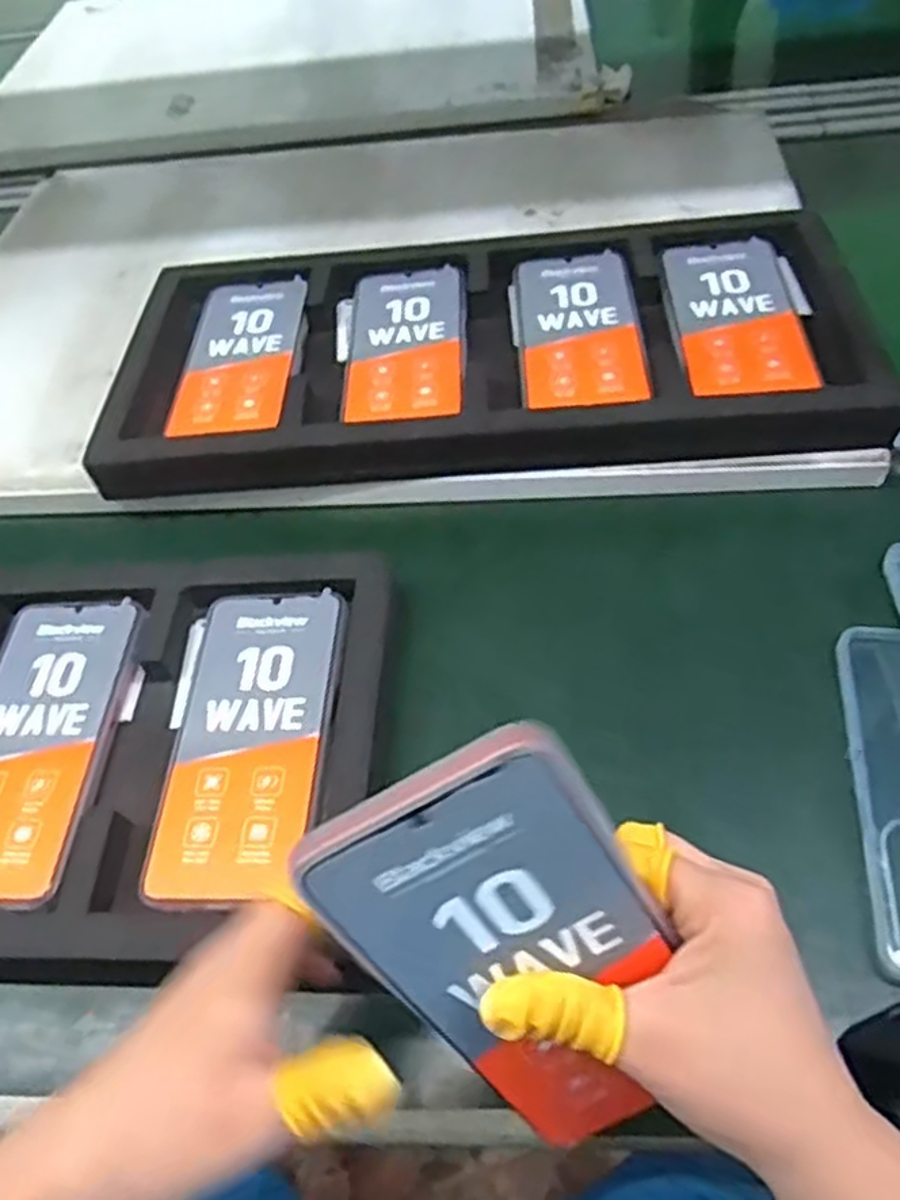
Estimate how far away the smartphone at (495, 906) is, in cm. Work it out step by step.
Opposite edges: (409, 774), (612, 1127)
Actual size parallel to the image plane ≈ 12.2 cm
Size in the image = √((612 - 409)² + (1127 - 774)²) = 407 px
Focal length ≈ 890 px
Depth = focal length × actual size / size in the image = 890 × 12.2 / 407 = 26.7 cm
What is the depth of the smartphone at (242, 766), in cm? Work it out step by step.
Opposite edges: (289, 595), (209, 907)
Actual size parallel to the image plane ≈ 16.2 cm
Size in the image = √((289 - 209)² + (907 - 595)²) = 322 px
Depth = focal length × actual size / size in the image = 890 × 16.2 / 322 = 44.8 cm
